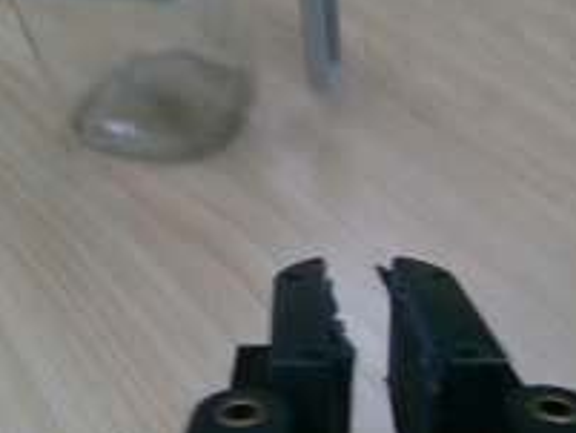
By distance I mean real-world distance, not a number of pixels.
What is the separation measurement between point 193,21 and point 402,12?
0.134m

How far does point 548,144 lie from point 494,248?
6.1 cm

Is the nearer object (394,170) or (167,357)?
(167,357)

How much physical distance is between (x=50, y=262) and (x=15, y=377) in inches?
1.72

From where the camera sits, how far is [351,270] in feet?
0.678

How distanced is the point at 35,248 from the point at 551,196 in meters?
0.186

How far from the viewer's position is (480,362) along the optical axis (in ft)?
0.236

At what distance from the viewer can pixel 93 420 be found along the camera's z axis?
0.175 metres

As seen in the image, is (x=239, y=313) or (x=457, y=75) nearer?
(x=239, y=313)

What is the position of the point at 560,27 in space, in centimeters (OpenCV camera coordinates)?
(13.0, -9.0, 30.0)

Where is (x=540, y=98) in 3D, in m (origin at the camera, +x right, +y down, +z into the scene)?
(0.107, -0.049, 0.264)

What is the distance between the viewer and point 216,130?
0.823ft

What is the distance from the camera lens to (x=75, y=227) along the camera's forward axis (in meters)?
0.225

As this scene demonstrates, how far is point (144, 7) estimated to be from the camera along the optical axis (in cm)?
20.6

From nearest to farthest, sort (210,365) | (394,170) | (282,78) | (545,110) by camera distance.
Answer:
(210,365)
(394,170)
(545,110)
(282,78)

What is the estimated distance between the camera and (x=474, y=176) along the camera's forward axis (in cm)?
23.5

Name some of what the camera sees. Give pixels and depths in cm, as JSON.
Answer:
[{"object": "jar", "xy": [136, 24], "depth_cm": 21.1}]

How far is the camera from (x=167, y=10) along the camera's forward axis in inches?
8.25
